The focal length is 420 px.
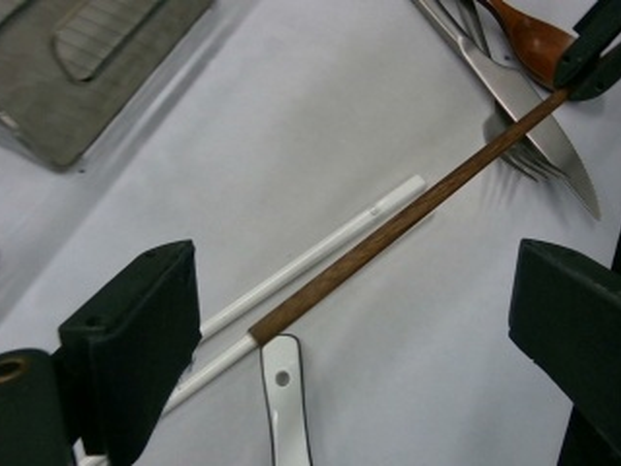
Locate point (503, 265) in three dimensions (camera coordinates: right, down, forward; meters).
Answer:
(0.095, 0.016, 0.204)

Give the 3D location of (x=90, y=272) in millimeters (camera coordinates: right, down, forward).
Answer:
(-103, 19, 200)

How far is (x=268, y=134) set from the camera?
23.0cm

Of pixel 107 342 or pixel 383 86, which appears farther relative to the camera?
pixel 383 86

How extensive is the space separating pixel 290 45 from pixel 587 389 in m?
0.237

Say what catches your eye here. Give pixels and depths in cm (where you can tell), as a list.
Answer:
- white spoon (288, 402): 17.1 cm
- brown wooden chopstick (416, 214)
- white chopstick (319, 255): 20.4 cm
- table knife (528, 103)
- wooden spoon (532, 33): 23.7 cm

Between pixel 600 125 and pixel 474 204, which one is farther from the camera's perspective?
pixel 600 125

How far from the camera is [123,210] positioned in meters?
0.212

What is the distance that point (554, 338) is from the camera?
0.278ft

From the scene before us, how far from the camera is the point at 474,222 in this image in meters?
0.213

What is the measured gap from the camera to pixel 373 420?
0.178m

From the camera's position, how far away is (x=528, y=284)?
0.092 m

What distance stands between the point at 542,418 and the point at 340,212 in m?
0.129

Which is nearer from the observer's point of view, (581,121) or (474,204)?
(474,204)

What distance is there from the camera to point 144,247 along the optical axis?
20.5cm

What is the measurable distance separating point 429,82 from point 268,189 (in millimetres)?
117

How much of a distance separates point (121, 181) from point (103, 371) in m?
0.174

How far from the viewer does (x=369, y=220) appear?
0.692 ft
